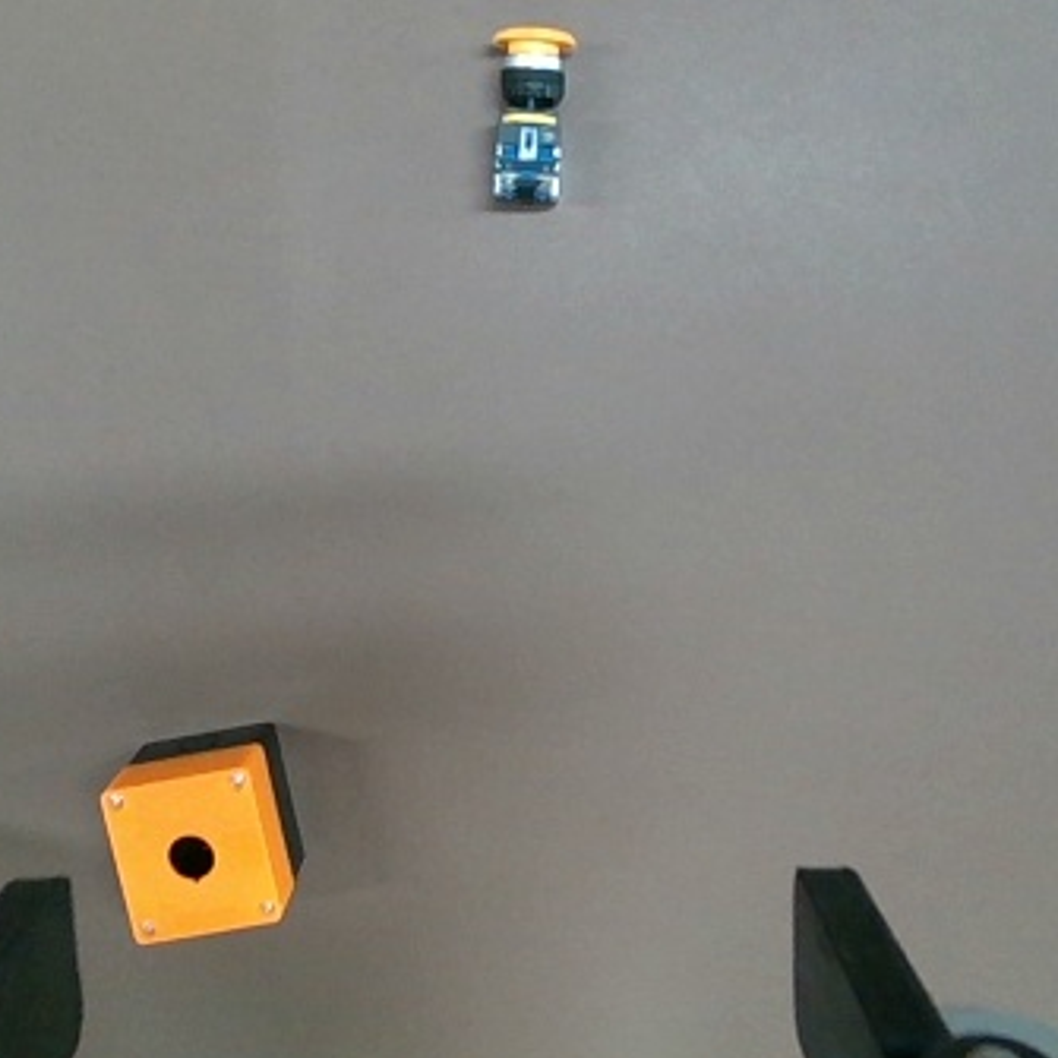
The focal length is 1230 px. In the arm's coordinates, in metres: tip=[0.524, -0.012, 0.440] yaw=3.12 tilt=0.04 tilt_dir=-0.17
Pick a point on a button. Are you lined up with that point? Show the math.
Button: pixel (529, 115)
Spot straight below the gripper: (518, 472)
Error right in the picture ≈ 0.007 m
Error up in the picture ≈ 0.166 m
Picture right, in the arm's axes = (cos(yaw), sin(yaw)) = (cos(3.12), sin(3.12)) = (-1.000, 0.022)
Picture up, in the arm's axes = (-sin(yaw), cos(yaw)) = (-0.022, -1.000)
Move = error right × picture right + error up × picture up = 0.007 × (-1.000, 0.022) + 0.166 × (-0.022, -1.000) = (-0.011, -0.166) m
New position = tip + move = (0.524, -0.012) + (-0.011, -0.166) = (0.513, -0.178) m
Distance to move = √((-0.011)² + (-0.166)²) = 0.166 m
Lined up (within 0.02 m)? 0.166 ≥ 0.02, so no
